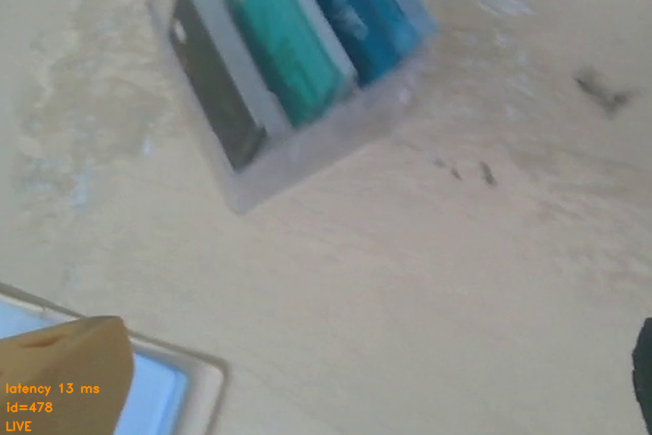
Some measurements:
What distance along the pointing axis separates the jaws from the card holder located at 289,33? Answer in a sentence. Along the tool axis, the card holder located at 289,33 sits beyond the tool tip by 16.0 cm.
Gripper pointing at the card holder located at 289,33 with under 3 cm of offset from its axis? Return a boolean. False
